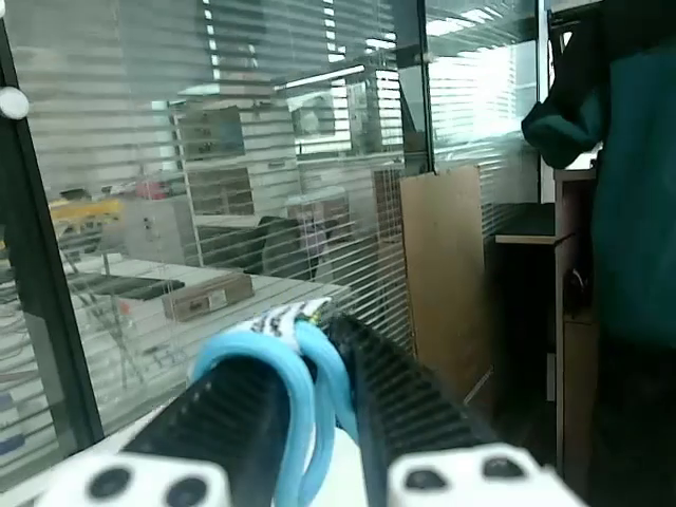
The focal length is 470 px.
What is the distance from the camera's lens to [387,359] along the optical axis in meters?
0.111

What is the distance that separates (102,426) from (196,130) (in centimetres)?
46.9

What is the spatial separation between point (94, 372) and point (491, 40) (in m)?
1.462

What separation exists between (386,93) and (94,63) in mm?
679

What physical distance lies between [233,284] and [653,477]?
3.035ft

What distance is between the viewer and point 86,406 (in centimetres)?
65.0

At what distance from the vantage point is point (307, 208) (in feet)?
3.213

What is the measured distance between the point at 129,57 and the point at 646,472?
1211 mm

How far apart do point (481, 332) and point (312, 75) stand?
0.994 meters

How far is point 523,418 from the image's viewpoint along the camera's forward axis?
66.27 inches

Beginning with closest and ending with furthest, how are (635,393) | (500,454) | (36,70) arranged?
(500,454) < (36,70) < (635,393)

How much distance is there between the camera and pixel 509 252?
1688 millimetres

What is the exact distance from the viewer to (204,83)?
775mm

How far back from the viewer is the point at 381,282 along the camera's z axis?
1.169 metres

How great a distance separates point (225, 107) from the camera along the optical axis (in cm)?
82.1

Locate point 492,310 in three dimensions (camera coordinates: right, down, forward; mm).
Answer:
(489, 190, 1614)

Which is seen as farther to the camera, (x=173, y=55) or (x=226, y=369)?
(x=173, y=55)

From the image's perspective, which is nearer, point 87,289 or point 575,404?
point 87,289

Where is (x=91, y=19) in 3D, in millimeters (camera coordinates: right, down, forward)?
(-344, -314, 637)

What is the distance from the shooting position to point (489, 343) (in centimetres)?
160.8

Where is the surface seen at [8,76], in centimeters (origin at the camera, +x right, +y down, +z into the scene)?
(-39.4, -20.6, 55.0)

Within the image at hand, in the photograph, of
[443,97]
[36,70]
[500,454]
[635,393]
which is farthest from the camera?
[443,97]

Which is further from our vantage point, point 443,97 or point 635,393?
point 443,97
